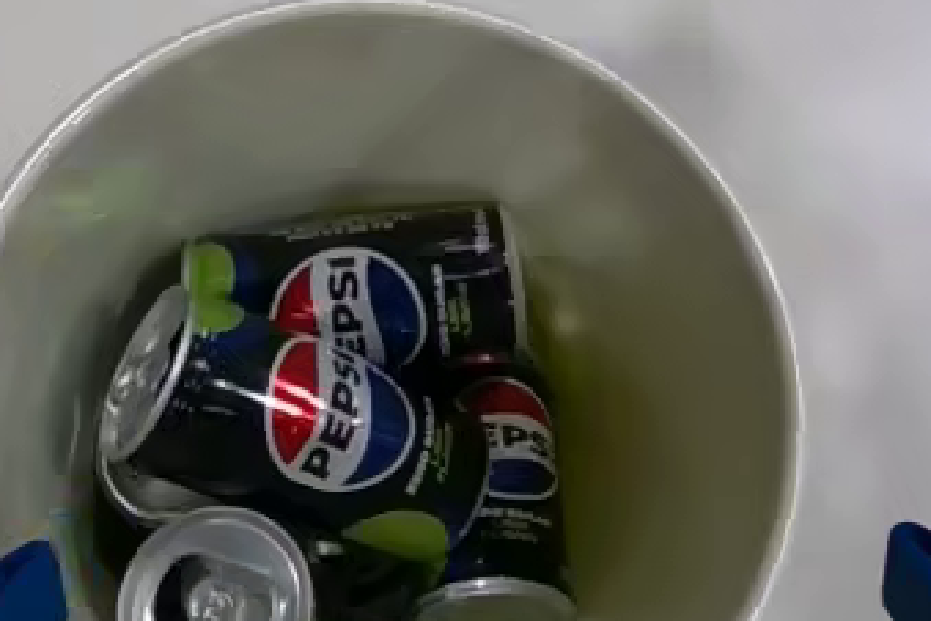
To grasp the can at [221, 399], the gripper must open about 5.0 cm.
